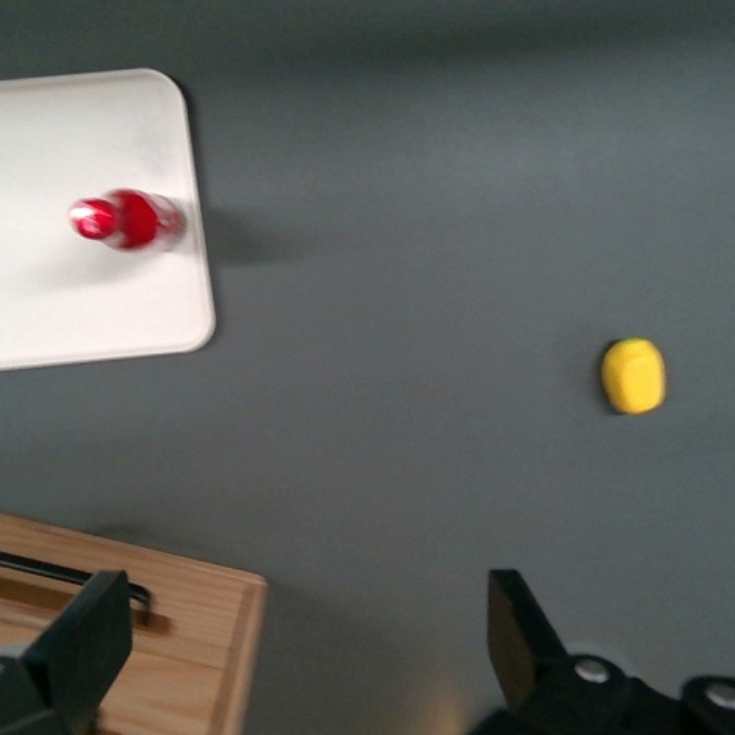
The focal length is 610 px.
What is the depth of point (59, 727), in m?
0.078
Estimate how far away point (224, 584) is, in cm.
63.6
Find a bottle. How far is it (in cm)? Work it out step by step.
Location: (131, 221)
Edge pixels: (127, 190), (127, 249)
Apparent size = 249 - 190 = 59 px
True size ≈ 4.6 cm
Distance = focal length × true size / apparent size = 610 × 4.6 / 59 = 47.6 cm
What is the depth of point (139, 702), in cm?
45.4
